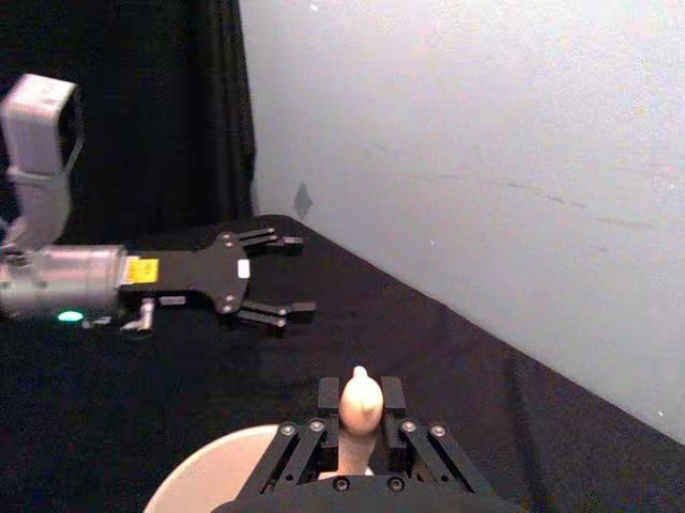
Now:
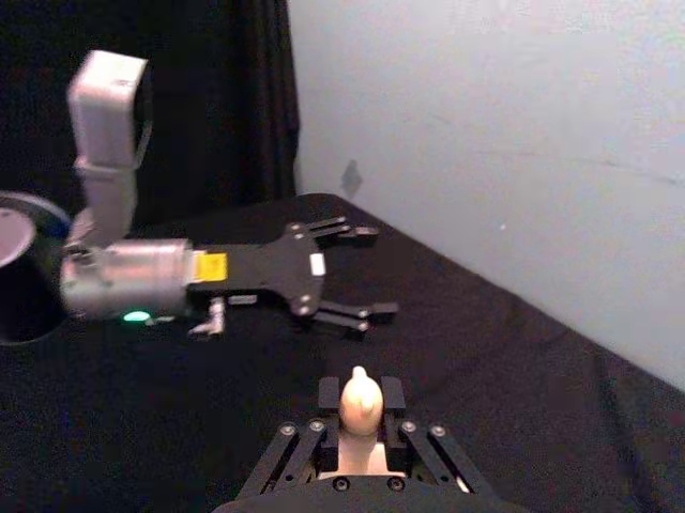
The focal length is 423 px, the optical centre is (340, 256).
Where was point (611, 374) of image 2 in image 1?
[521, 374]
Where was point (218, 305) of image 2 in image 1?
[149, 304]
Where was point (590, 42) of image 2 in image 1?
[493, 80]
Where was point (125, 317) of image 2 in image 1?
[60, 317]
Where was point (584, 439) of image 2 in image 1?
[490, 430]
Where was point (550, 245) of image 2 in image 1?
[472, 258]
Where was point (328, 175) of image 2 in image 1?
[282, 198]
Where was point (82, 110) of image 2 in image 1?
[12, 124]
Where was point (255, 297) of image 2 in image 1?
[184, 298]
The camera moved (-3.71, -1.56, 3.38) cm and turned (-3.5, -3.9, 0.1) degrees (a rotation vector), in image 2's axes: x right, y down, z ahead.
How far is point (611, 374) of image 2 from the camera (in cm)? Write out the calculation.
Same point in image 1: (521, 374)
Lens distortion: small
Without the rotation = (521, 374) rotated by (3.5, 3.9, -0.1) degrees = (553, 350)
Parallax in x = 553 - 611 = -58 px
Pixels from centre = 553 - 340 = 213 px
Depth = (focal length × move right - pixels from centre × move ahead) / parallax = (423 × (-3.71) - 213 × 3.38) / (-58) = (-1569.33 - 719.94) / (-58) = -2289.27 / (-58) = 39.5 cm
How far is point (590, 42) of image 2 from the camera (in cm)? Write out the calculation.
Same point in image 1: (493, 80)
Lens distortion: small
Without the rotation = (493, 80) rotated by (3.5, 3.9, -0.1) degrees = (531, 43)
Parallax in x = 531 - 590 = -59 px
Pixels from centre = 531 - 340 = 191 px
Depth = (focal length × move right - pixels from centre × move ahead) / parallax = (423 × (-3.71) - 191 × 3.38) / (-59) = (-1569.33 - 645.58) / (-59) = -2214.91 / (-59) = 37.5 cm
